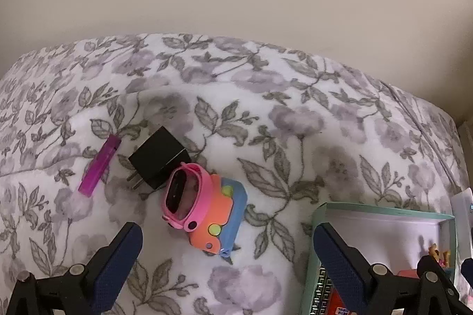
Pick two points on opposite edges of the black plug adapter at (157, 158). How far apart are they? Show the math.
True size ≈ 5.2 cm
Endpoints: (138, 176), (178, 141)
Size in the image = √((178 - 138)² + (176 - 141)²) = 53 px
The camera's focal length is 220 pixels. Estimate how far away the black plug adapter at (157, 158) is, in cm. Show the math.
Distance from the camera = focal length · true size / size in the image = 220 · 5.2 / 53 = 21.6 cm
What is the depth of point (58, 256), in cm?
17.7
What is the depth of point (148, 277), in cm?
17.6
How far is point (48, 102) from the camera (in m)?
0.28
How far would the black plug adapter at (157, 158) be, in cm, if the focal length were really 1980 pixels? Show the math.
Distance from the camera = focal length · true size / size in the image = 1980 · 5.2 / 53 = 194.3 cm
